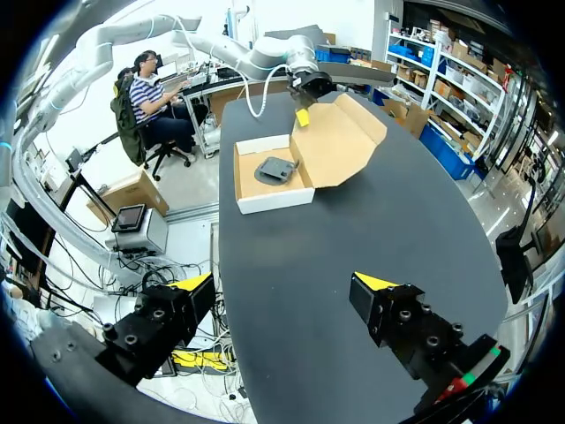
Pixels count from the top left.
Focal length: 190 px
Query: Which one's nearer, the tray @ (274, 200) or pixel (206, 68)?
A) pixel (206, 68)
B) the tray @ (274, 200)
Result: B
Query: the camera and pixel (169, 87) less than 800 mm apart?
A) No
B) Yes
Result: A
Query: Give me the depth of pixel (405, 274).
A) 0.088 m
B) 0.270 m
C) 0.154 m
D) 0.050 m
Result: B
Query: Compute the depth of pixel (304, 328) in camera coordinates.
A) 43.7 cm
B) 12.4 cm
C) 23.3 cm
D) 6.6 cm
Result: C
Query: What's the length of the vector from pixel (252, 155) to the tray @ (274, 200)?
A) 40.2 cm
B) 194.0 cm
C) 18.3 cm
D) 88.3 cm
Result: C
